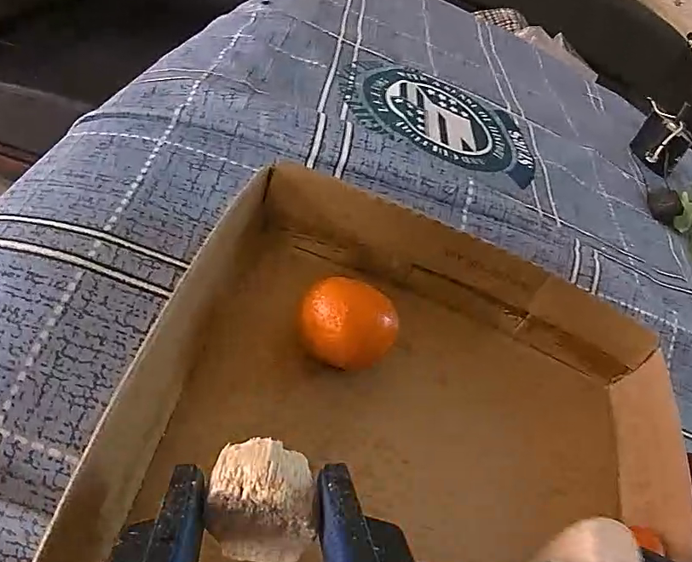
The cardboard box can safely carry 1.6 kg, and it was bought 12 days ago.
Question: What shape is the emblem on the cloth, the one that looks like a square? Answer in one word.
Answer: Round

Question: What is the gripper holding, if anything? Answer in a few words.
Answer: A rough, pale tan object

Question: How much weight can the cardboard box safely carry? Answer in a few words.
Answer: 1.6 kg

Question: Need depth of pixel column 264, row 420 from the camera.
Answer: About 16.4 centimetres from the camera.

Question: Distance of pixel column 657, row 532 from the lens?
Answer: Close to 16.8 centimetres.

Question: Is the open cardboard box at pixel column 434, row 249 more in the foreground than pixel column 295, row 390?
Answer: nope

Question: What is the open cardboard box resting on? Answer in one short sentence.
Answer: The box is on a blue patterned cloth.

